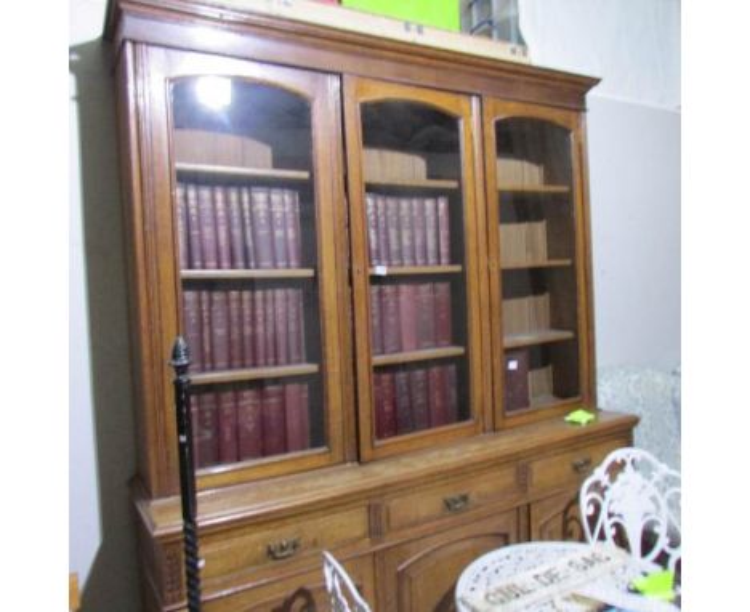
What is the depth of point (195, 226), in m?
1.329
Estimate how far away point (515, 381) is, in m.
1.810
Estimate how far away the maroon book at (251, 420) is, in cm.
140.5
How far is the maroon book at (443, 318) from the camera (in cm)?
169.2
